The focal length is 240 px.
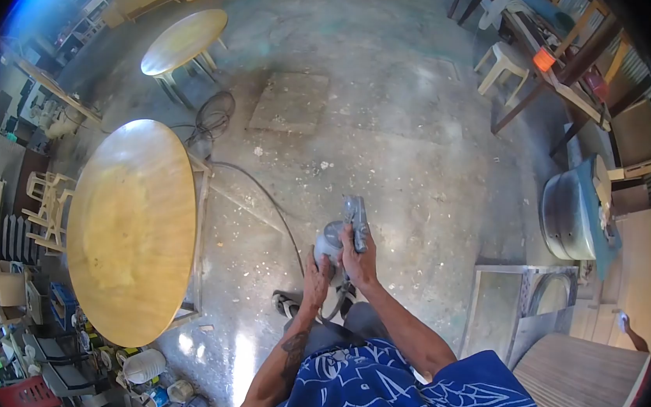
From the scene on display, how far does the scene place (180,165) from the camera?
0.823 metres

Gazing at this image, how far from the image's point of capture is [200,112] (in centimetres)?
146.0

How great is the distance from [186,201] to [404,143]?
3.998ft

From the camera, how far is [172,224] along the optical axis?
779 millimetres

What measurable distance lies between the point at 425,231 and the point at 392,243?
21.8 cm

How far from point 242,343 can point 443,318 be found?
1221 mm

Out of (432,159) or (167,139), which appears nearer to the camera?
(167,139)

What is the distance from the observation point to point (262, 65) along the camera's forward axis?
5.078ft

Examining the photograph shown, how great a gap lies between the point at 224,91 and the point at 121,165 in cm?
95.7

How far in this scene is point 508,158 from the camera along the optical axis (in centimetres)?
131.4

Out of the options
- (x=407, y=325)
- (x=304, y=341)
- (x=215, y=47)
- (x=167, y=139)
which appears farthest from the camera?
(x=215, y=47)

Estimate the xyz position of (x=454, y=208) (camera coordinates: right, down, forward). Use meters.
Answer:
(0.790, 0.019, 1.309)

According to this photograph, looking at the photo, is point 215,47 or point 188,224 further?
point 215,47

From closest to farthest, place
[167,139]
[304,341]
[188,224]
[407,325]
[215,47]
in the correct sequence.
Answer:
[407,325] < [304,341] < [188,224] < [167,139] < [215,47]

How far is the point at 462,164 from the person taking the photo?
133.6 centimetres

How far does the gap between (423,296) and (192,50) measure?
6.776ft

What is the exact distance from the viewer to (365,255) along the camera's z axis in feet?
1.388

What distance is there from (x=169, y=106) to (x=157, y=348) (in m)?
1.793

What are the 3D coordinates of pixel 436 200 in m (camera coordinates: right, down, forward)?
(0.662, -0.027, 1.316)

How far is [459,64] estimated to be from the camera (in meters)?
1.479

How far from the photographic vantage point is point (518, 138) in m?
1.274

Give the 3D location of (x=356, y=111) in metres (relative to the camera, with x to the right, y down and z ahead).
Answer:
(0.198, -0.588, 1.440)

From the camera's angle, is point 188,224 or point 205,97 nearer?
point 188,224
